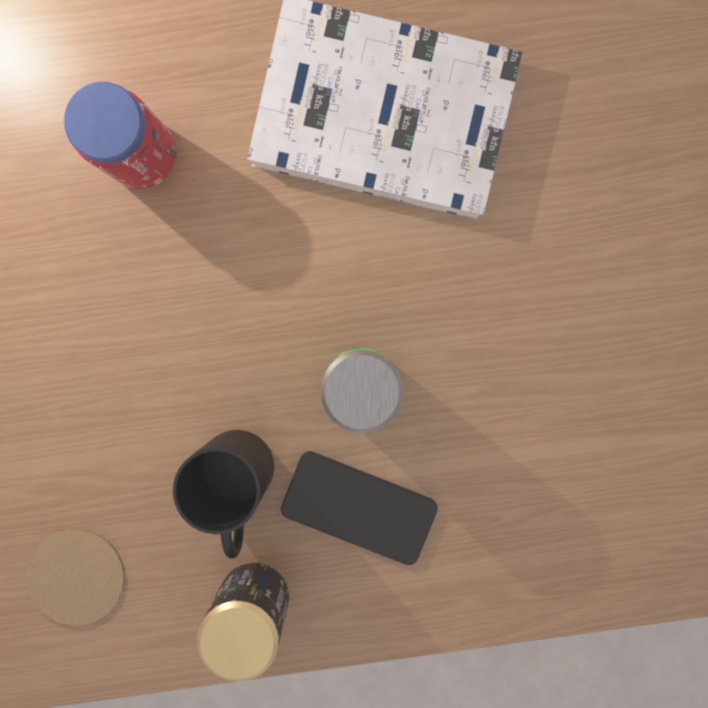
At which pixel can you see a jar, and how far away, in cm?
[120,134], 58.7 cm

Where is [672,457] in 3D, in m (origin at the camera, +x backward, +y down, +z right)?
(-0.708, 0.109, 0.337)

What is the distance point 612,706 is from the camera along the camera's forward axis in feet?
4.412

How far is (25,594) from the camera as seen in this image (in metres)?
0.712

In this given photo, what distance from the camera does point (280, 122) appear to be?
667 millimetres

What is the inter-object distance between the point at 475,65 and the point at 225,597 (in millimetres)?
569

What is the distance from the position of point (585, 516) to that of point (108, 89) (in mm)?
626

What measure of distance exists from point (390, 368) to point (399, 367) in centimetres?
11.1

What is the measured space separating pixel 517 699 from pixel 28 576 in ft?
3.394

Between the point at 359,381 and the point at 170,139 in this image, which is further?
the point at 170,139

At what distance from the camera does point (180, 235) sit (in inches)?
27.53

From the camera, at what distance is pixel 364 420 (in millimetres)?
596

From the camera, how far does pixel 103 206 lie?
0.698 m

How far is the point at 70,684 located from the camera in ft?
2.349

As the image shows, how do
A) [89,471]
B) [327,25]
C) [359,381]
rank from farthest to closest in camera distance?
[89,471] > [327,25] > [359,381]

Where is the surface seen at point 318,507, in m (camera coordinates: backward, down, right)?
(-0.701, 0.161, -0.038)

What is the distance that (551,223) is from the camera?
0.699 metres

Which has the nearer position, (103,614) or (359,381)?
(359,381)

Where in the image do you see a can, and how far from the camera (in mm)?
[361,390], 595 mm
